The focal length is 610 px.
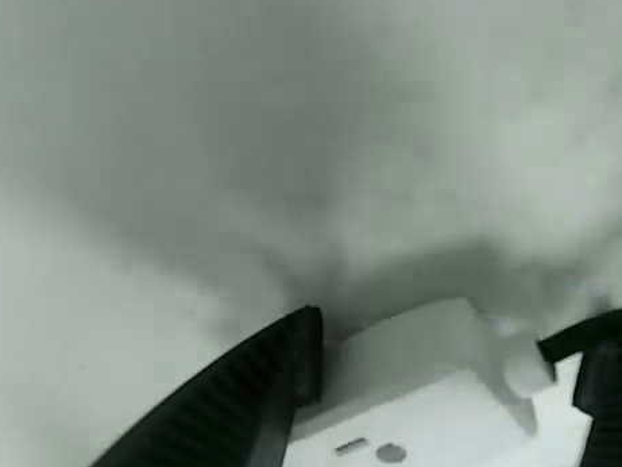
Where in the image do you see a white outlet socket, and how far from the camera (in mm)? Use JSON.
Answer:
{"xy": [416, 402], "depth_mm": 116}

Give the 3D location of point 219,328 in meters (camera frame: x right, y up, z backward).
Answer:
(-0.021, -0.021, -0.139)

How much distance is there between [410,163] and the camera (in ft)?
0.358

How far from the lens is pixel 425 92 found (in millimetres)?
102

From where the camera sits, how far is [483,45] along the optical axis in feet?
0.316

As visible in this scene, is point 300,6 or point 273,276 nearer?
point 300,6

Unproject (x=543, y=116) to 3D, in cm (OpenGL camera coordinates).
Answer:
(3.9, 1.9, -10.1)

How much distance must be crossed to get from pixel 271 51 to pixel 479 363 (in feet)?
0.222

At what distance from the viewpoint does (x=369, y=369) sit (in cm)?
12.3

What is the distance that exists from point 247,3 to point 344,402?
75mm

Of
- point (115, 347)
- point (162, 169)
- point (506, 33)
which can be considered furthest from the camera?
point (115, 347)

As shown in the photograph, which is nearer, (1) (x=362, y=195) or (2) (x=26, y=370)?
(1) (x=362, y=195)

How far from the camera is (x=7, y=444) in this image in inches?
6.92

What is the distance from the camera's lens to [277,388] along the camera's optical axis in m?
0.106

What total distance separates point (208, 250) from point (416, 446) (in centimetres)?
5.9

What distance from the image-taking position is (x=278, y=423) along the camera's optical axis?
107 millimetres

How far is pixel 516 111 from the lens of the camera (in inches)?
3.97

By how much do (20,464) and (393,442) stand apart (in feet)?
0.389
